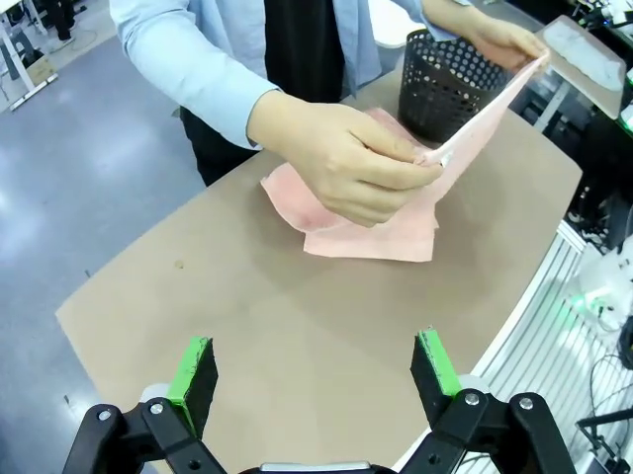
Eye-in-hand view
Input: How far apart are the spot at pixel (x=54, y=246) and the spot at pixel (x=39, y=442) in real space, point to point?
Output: ~99.1 cm
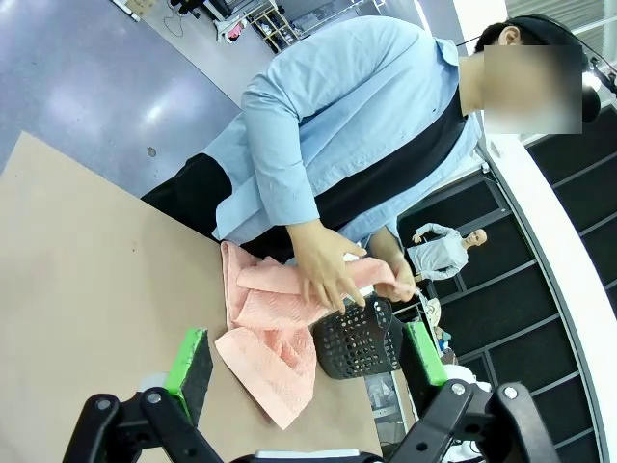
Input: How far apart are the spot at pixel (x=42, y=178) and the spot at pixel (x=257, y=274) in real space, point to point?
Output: ~45.5 cm
